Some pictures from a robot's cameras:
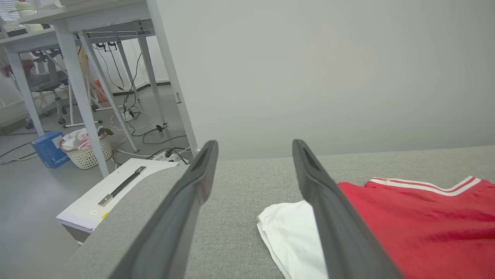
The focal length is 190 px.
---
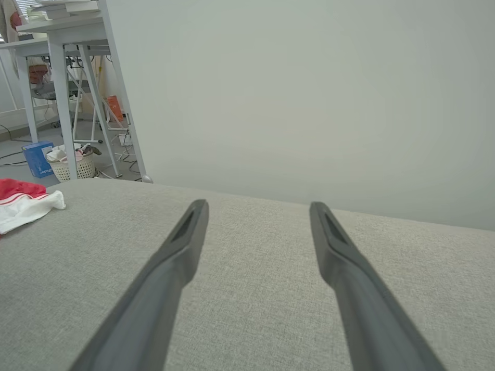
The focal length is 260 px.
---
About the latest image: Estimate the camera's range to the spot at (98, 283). 289mm
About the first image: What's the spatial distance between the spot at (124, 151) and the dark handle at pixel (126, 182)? 688mm
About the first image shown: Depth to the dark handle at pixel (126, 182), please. 677mm
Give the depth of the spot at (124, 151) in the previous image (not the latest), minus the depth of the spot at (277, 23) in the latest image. 725mm
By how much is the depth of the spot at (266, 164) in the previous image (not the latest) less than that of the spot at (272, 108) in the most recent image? 224mm
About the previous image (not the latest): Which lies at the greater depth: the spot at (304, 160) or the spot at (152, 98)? the spot at (152, 98)
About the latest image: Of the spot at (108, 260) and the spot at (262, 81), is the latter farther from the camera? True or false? true
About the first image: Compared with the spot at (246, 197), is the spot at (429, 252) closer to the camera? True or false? true
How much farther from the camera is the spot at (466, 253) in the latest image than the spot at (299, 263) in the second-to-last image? 119mm
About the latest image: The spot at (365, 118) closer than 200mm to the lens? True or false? false
